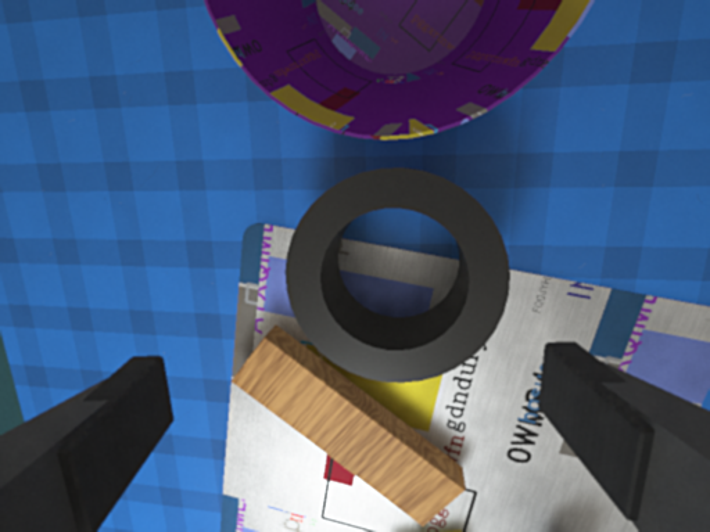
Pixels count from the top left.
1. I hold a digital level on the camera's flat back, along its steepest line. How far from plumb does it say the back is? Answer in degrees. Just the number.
73
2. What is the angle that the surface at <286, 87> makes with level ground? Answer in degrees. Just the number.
59
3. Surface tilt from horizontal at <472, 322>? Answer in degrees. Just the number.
0
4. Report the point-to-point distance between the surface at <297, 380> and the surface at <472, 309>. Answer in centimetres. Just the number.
12
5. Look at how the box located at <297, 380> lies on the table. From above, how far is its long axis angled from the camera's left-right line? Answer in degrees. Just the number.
37
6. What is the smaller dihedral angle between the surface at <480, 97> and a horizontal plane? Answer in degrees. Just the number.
59
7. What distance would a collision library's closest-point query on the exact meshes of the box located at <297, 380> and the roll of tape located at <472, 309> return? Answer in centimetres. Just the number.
3
